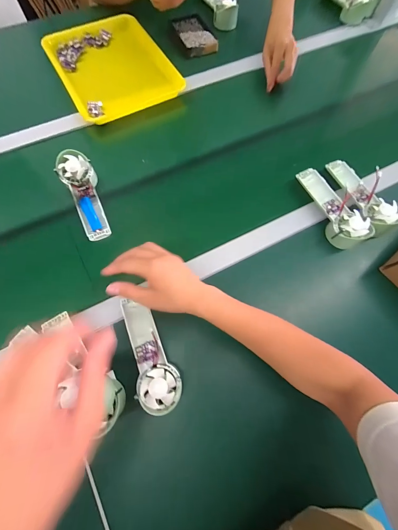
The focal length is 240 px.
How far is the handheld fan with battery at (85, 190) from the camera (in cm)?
46.5
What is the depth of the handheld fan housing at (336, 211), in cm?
47.4
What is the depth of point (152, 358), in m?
0.35
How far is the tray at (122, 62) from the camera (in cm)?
59.3
